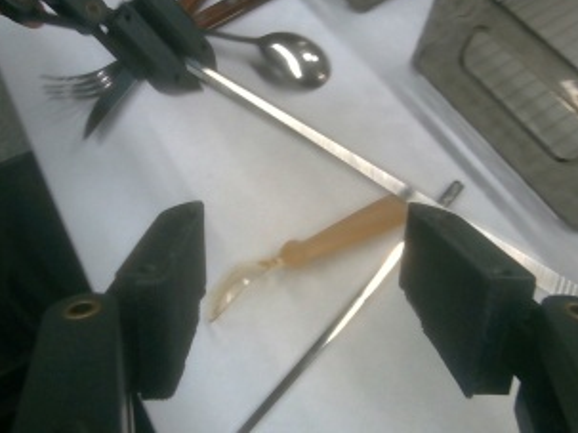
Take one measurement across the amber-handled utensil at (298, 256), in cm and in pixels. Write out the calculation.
True span: about 11.9 cm
Endpoints: (211, 300), (405, 203)
Span in the image = sqrt((405 - 211)^2 + (300 - 203)^2) = 217 px
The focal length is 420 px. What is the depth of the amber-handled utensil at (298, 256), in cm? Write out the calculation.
Distance from the camera = focal length * true span / span in the image = 420 * 11.9 / 217 = 23.0 cm
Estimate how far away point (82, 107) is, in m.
0.274
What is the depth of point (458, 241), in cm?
7.9
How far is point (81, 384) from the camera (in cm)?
5.3
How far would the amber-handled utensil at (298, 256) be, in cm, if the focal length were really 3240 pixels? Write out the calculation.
Distance from the camera = focal length * true span / span in the image = 3240 * 11.9 / 217 = 177.7 cm
